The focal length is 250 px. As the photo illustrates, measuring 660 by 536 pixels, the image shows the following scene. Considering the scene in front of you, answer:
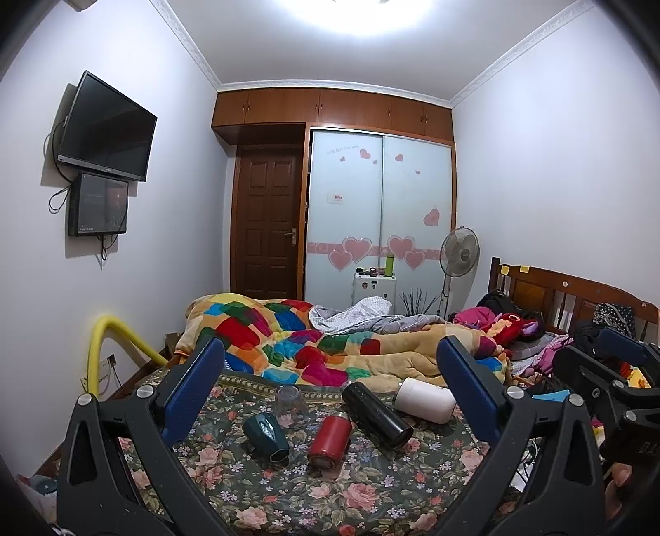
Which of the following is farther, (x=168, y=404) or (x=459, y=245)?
(x=459, y=245)

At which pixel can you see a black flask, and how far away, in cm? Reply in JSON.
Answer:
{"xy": [376, 414], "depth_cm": 42.6}

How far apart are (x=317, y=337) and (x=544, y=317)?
49.96 inches

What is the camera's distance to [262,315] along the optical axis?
1099mm

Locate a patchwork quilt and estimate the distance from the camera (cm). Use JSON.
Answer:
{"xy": [289, 342], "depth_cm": 99.9}

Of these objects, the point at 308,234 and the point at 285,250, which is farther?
the point at 285,250

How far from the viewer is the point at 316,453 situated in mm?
331

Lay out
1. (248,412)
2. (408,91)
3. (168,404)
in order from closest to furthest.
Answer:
(168,404)
(248,412)
(408,91)

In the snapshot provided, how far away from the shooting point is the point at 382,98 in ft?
6.86

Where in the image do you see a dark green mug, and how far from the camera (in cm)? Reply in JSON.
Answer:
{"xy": [266, 435], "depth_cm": 35.8}

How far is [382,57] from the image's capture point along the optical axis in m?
1.52

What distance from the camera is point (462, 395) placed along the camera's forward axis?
3.32 inches

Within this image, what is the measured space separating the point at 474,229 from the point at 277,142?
2.27 m

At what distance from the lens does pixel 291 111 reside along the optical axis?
81.76 inches

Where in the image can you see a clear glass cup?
(291, 402)

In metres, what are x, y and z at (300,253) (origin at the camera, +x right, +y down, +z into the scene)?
(-0.275, -0.107, 2.270)

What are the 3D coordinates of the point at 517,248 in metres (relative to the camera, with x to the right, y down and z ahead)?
(1.262, -0.117, 1.379)

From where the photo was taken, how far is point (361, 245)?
7.589 ft

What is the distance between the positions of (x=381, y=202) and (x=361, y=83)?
1.25 m

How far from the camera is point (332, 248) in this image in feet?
7.59

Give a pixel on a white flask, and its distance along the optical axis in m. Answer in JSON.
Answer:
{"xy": [425, 400], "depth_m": 0.445}

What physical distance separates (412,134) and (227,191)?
214.3 centimetres

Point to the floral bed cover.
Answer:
(330, 495)
